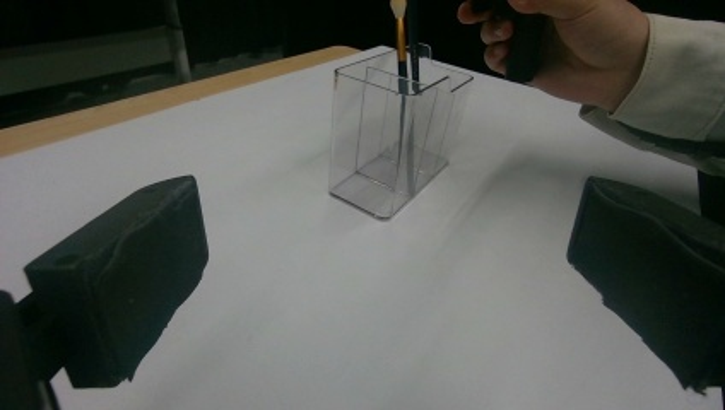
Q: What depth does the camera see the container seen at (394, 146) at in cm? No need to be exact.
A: About 25 cm
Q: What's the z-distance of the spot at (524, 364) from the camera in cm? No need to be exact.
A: About 20 cm
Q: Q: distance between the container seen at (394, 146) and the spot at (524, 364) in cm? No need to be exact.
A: About 15 cm
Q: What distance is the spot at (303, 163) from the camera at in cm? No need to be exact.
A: About 35 cm
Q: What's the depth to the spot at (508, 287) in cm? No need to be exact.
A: About 25 cm
